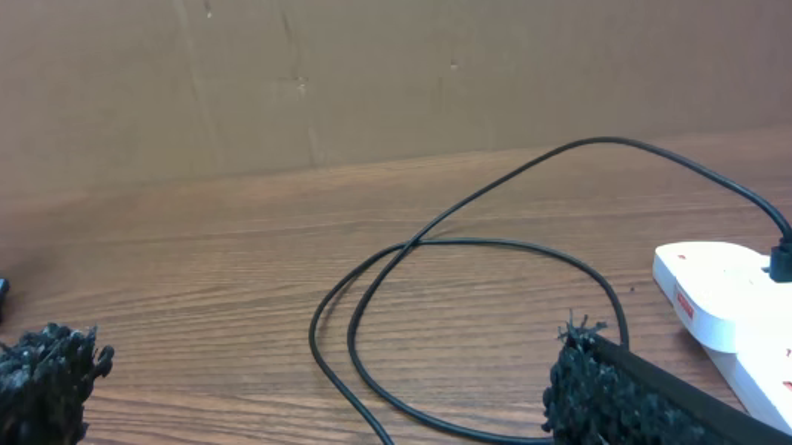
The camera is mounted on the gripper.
If the end effector travels 10 inches straight along where it's pointed, does it stop short of the connector? No.
Quick one: lateral offset from the jaws to the connector, in inches? Tell me briefly. Maybe 9 inches right.
